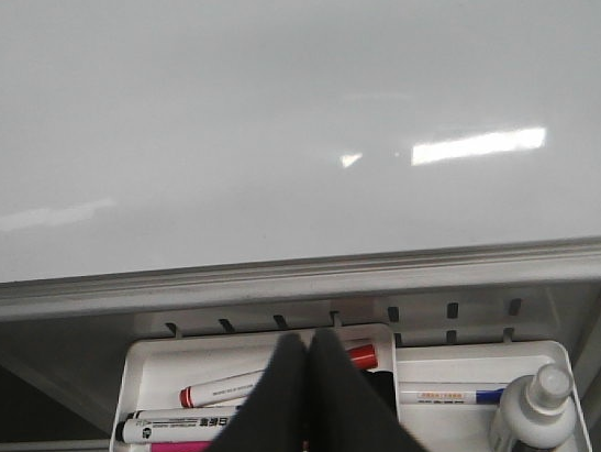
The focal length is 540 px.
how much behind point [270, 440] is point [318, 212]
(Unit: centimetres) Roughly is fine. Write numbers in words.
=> seventeen centimetres
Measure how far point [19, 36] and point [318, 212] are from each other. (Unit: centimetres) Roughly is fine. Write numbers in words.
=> sixteen centimetres
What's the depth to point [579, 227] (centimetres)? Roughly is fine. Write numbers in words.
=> twenty-two centimetres
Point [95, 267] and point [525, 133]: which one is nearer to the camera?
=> point [525, 133]
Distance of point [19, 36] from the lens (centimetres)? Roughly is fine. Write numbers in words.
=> twenty-six centimetres
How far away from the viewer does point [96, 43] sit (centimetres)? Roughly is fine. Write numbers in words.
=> twenty-five centimetres
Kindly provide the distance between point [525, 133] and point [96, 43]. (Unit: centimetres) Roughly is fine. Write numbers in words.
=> nineteen centimetres
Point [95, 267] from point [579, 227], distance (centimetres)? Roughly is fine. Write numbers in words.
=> twenty-two centimetres
